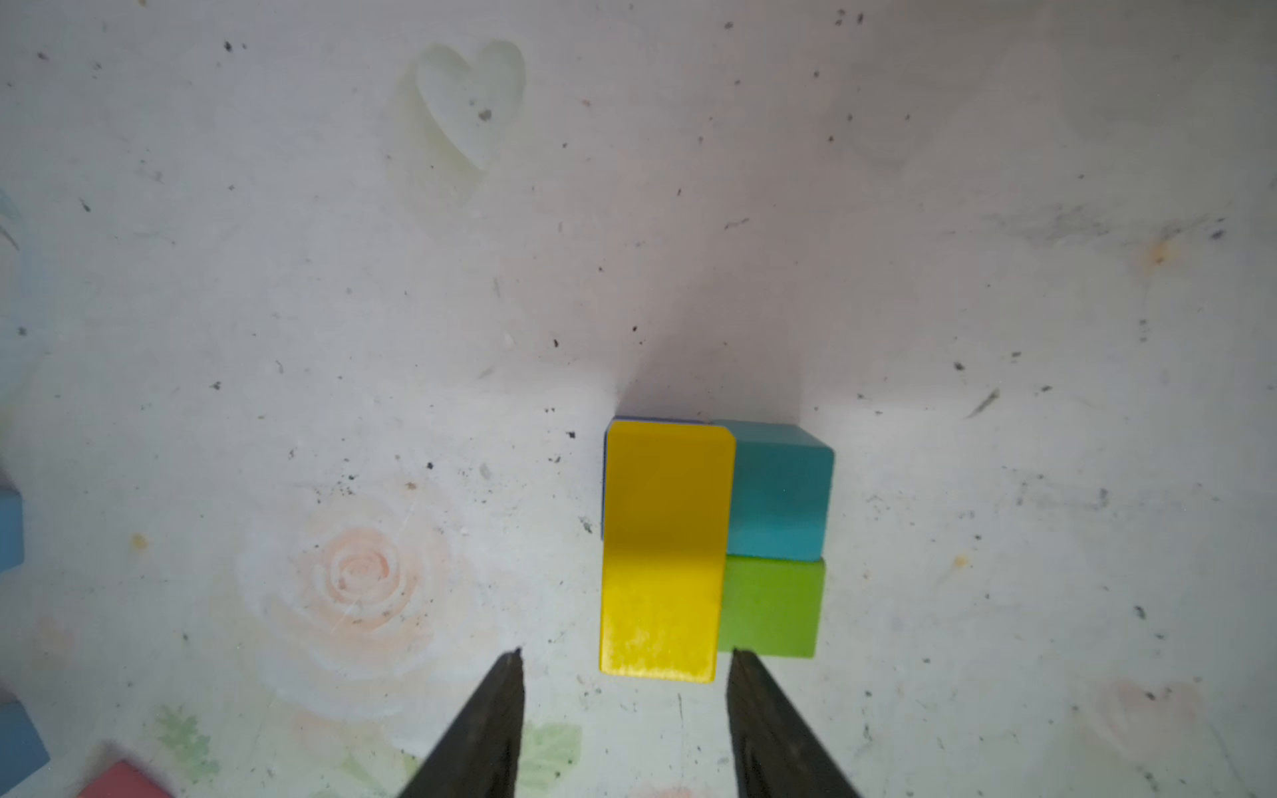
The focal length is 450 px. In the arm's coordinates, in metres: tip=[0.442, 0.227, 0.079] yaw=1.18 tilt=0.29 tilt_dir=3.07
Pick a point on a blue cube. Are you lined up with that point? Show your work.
Blue cube: at (777, 491)
Where the gripper would land: (628, 621)
Error right in the picture ≈ 0.039 m
Error up in the picture ≈ 0.028 m
Picture right, in the arm's axes = (cos(yaw), sin(yaw)) = (cos(1.18), sin(1.18)) = (0.381, 0.925)
Picture up, in the arm's axes = (-sin(yaw), cos(yaw)) = (-0.925, 0.381)
Move = error right · picture right + error up · picture up = 0.039 · (0.381, 0.925) + 0.028 · (-0.925, 0.381) = (-0.011, 0.047) m
New position = tip + move = (0.442, 0.227) + (-0.011, 0.047) = (0.431, 0.274) m
Length of the move = √((-0.011)² + 0.047²) = 0.048 m
Lined up (within 0.02 m)? 0.048 ≥ 0.02, so no
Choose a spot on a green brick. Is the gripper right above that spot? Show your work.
Green brick: at (769, 609)
Where the gripper would land: (628, 621)
Error right in the picture ≈ 0.039 m
Error up in the picture ≈ -0.005 m (measured parallel to the ground, though from here the point appears above the landing spot)
Picture right, in the arm's axes = (cos(yaw), sin(yaw)) = (cos(1.18), sin(1.18)) = (0.381, 0.925)
Picture up, in the arm's axes = (-sin(yaw), cos(yaw)) = (-0.925, 0.381)
Move = error right · picture right + error up · picture up = 0.039 · (0.381, 0.925) + (-0.005) · (-0.925, 0.381) = (0.019, 0.034) m
New position = tip + move = (0.442, 0.227) + (0.019, 0.034) = (0.461, 0.261) m
Length of the move = √(0.019² + 0.034²) = 0.039 m
Lined up (within 0.02 m)? 0.039 ≥ 0.02, so no
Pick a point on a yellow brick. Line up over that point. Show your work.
Yellow brick: at (660, 553)
Where the gripper would land: (628, 621)
Error right in the picture ≈ 0.008 m
Error up in the picture ≈ 0.017 m
Picture right, in the arm's axes = (cos(yaw), sin(yaw)) = (cos(1.18), sin(1.18)) = (0.381, 0.925)
Picture up, in the arm's axes = (-sin(yaw), cos(yaw)) = (-0.925, 0.381)
Move = error right · picture right + error up · picture up = 0.008 · (0.381, 0.925) + 0.017 · (-0.925, 0.381) = (-0.013, 0.014) m
New position = tip + move = (0.442, 0.227) + (-0.013, 0.014) = (0.429, 0.241) m
Length of the move = √((-0.013)² + 0.014²) = 0.019 m
Lined up already (within 0.02 m)? 0.019 < 0.02, so yes
